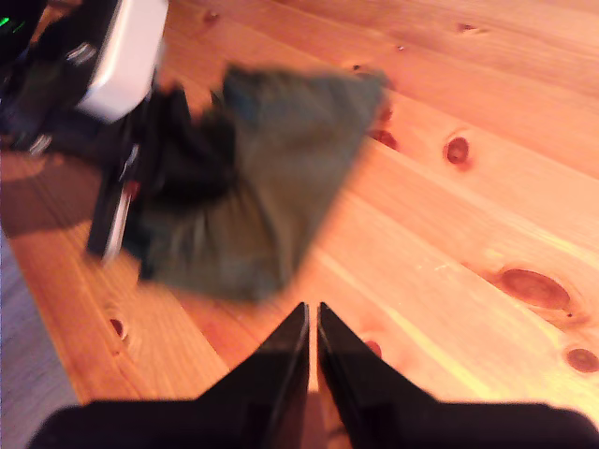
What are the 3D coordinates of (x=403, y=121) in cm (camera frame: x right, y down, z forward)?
(7.7, -8.1, 33.2)

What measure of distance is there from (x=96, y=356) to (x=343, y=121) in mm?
255

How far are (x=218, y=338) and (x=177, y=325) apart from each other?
0.115 feet

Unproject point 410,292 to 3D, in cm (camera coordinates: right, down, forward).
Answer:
(6.3, 4.0, 25.4)

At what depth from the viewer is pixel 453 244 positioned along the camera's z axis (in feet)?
0.863

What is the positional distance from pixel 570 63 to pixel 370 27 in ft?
0.590

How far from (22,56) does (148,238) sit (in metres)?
0.158

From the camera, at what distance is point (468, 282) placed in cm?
24.7

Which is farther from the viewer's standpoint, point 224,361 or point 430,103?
point 430,103

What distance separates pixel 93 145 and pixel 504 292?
10.00 inches

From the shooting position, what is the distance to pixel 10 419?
3.902 ft

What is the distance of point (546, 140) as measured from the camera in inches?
11.23

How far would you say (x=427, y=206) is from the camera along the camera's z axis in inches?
11.17

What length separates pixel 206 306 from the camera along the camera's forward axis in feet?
0.949

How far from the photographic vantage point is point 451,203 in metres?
0.279

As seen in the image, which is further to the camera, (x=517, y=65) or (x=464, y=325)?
(x=517, y=65)

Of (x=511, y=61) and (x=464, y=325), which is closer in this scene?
(x=464, y=325)

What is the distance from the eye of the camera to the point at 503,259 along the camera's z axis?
9.80 inches

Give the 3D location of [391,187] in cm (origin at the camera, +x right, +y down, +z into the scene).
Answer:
(6.1, -2.6, 30.0)

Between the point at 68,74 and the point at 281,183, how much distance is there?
6.36 inches

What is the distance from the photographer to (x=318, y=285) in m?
0.273
